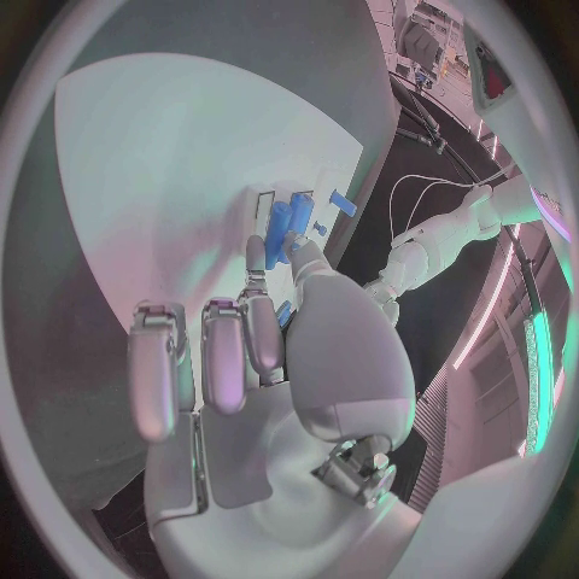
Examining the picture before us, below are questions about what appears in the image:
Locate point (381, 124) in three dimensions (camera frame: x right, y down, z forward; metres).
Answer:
(0.242, -0.324, 0.279)

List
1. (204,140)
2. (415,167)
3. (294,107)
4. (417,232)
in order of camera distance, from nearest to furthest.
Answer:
(204,140) → (294,107) → (417,232) → (415,167)

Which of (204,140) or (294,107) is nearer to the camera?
(204,140)

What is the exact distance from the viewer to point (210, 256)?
0.121 meters

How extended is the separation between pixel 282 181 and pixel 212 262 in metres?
0.087

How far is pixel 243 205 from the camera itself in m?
0.121

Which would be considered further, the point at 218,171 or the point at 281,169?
the point at 281,169

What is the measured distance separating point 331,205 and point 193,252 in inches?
9.63

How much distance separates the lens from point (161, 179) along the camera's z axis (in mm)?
62

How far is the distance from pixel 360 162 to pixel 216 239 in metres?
0.333

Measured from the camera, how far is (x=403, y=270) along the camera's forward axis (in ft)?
1.018

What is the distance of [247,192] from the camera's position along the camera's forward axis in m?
0.117

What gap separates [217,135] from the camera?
0.074 meters

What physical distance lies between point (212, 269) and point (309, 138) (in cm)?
13.7

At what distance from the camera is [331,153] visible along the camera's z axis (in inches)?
7.12

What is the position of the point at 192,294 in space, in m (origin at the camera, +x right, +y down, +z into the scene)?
(-0.076, 0.004, 0.124)

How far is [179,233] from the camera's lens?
0.088 metres

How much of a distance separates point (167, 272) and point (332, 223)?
324mm

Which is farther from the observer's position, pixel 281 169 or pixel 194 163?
pixel 281 169

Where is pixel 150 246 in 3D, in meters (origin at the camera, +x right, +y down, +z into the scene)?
(-0.078, -0.019, 0.075)

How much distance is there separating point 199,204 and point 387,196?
78.9 centimetres

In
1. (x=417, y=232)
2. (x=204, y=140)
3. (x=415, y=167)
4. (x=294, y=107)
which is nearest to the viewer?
(x=204, y=140)

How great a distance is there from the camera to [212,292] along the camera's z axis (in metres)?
0.145
